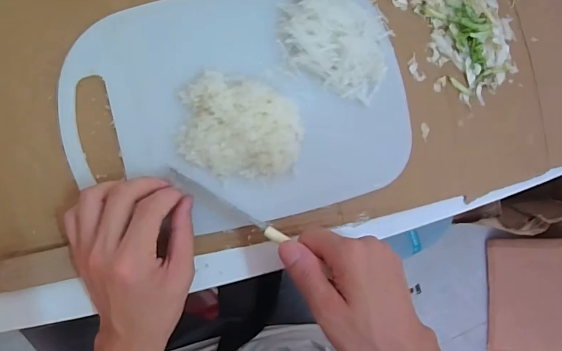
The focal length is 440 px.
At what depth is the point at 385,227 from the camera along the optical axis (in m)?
0.43

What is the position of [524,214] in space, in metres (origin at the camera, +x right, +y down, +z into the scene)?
(0.610, 0.081, 0.966)

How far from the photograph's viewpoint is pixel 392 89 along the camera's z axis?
0.42 meters

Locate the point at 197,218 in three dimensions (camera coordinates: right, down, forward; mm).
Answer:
(-70, 36, 363)

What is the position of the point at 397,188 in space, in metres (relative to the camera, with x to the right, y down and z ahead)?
(0.118, 0.012, 0.431)

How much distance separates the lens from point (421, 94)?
44.0cm

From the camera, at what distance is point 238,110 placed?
35.3 cm

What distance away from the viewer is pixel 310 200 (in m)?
0.39

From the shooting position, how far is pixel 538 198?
1.01m

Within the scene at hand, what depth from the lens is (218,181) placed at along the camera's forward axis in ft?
1.20

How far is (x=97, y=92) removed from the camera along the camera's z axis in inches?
13.47

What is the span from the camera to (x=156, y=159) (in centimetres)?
35.4
